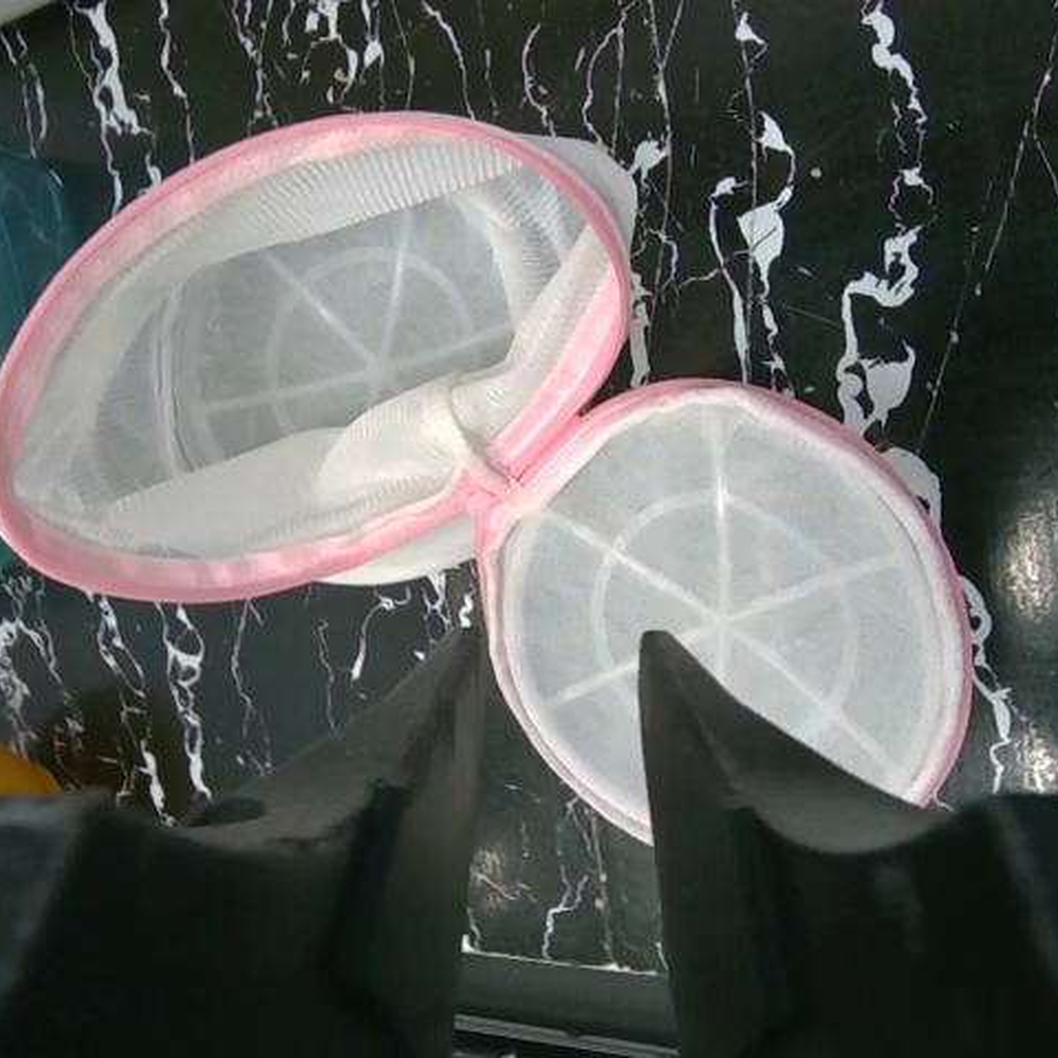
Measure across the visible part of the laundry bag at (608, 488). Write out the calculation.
Real size ≈ 24.9 cm
Endpoints: (79, 253), (965, 647)
Size in pixels = sqrt((965 - 79)^2 + (647 - 253)^2) = 970 px
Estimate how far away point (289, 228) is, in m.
0.245
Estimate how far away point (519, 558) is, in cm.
29.7
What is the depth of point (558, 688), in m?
0.307
